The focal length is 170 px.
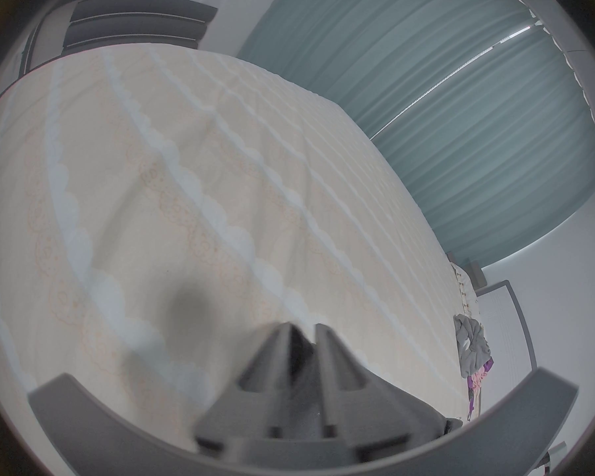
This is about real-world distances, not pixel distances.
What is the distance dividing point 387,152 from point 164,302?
1560 mm

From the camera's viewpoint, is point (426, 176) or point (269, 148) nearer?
point (269, 148)

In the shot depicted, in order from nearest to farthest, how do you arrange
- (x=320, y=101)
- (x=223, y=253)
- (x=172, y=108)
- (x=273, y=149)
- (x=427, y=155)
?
1. (x=223, y=253)
2. (x=172, y=108)
3. (x=273, y=149)
4. (x=320, y=101)
5. (x=427, y=155)

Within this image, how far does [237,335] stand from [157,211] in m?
0.084

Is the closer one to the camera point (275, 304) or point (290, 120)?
point (275, 304)

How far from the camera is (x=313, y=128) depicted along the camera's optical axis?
0.324 metres

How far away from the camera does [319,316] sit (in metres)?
0.123

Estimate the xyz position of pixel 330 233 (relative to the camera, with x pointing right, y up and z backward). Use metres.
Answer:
(0.034, 0.005, -0.178)

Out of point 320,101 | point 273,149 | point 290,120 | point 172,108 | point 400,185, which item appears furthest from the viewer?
point 400,185

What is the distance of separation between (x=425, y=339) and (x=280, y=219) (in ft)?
1.052

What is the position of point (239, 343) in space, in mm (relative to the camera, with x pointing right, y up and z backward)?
(-32, -57, -81)

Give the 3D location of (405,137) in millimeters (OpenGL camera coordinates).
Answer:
(831, 793, -1070)

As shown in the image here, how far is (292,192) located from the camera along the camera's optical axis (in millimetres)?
170

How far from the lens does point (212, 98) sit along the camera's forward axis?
16.6 cm

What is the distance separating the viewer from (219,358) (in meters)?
0.072

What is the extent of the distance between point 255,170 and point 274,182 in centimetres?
2.1

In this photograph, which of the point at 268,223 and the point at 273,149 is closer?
the point at 268,223

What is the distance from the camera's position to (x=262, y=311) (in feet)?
0.322

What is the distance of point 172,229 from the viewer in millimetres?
86

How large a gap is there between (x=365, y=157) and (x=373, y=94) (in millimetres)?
1026

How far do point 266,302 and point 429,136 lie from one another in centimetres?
158.0

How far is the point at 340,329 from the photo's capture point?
12.8 cm

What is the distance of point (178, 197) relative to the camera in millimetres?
95
